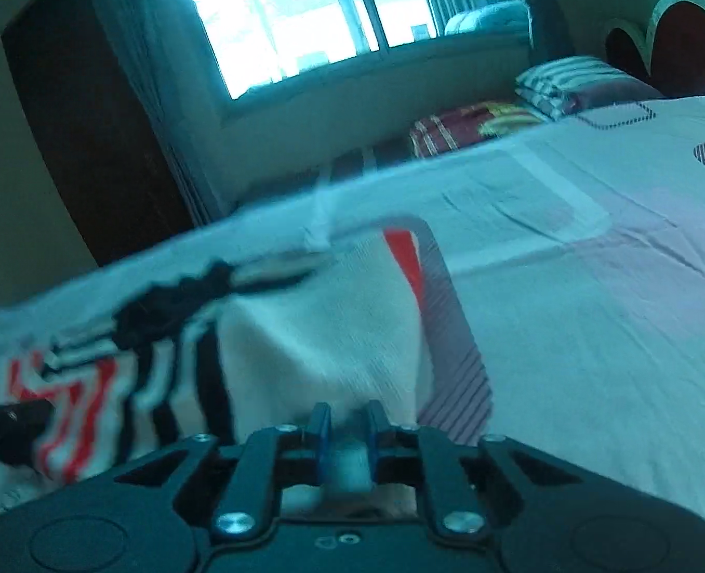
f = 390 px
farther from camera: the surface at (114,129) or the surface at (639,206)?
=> surface at (114,129)
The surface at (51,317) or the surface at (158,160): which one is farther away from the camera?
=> surface at (158,160)
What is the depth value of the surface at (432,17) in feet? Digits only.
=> 7.4
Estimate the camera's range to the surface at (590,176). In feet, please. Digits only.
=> 1.0
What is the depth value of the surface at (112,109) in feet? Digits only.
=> 5.4
